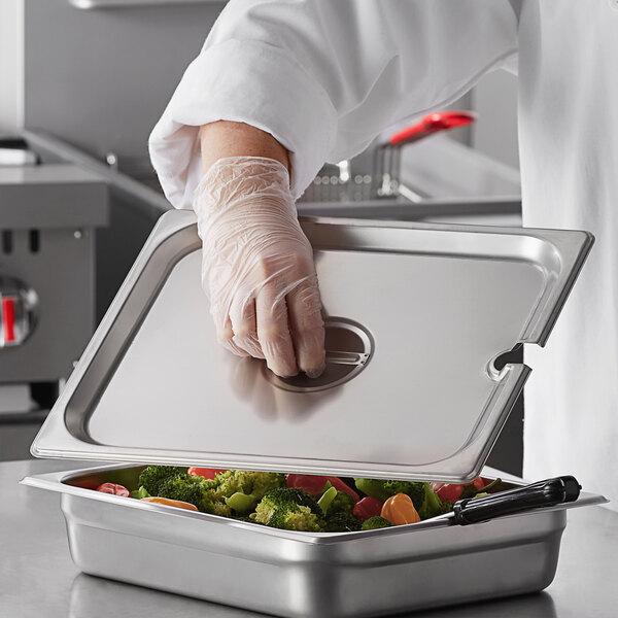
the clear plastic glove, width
90 mm.
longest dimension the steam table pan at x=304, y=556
331 mm.
